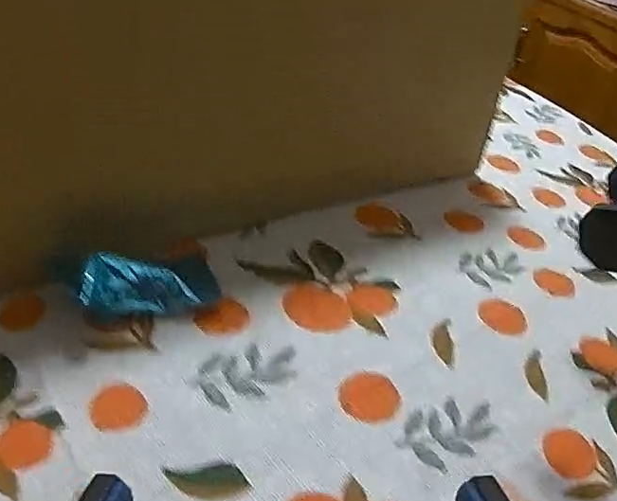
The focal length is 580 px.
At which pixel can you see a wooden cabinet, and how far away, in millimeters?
[615,65], 1213 millimeters

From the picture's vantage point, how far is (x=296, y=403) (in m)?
0.181

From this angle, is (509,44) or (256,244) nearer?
(256,244)

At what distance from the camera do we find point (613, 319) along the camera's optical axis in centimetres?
23.3

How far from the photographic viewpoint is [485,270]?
0.818 feet

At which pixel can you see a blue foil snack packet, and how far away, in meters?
[136, 283], 0.195 meters

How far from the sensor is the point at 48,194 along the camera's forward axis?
0.627 feet

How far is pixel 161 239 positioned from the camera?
23.2 centimetres

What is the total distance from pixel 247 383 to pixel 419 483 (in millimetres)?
64

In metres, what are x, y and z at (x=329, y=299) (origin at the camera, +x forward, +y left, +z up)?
(0.222, -0.008, -0.019)

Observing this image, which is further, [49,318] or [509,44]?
[509,44]

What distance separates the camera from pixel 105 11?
16.2 cm

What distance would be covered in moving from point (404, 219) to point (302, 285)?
0.238 ft

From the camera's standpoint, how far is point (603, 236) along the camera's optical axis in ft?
0.474

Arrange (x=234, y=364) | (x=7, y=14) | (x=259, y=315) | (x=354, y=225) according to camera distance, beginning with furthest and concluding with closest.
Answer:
(x=354, y=225)
(x=259, y=315)
(x=234, y=364)
(x=7, y=14)

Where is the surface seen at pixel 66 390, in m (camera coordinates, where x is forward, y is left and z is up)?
(0.174, 0.079, -0.044)

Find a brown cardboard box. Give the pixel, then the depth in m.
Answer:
[151, 84], 0.187 m

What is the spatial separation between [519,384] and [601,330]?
6.0cm

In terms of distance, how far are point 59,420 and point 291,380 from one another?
7.7cm

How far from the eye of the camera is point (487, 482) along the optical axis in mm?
106
